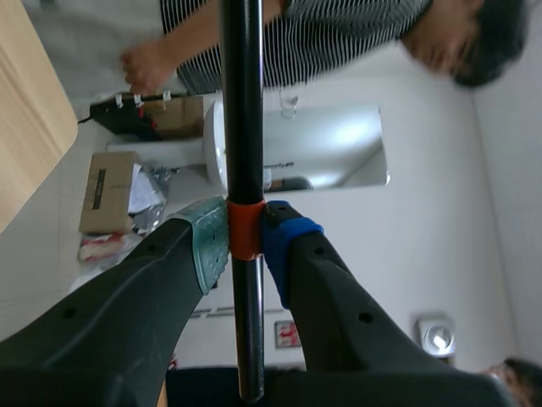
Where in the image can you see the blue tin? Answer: This photo doesn't show any blue tin.
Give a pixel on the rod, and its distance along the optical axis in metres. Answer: (241, 102), 0.1 m
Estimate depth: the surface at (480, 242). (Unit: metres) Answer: Depth: 2.4 m.
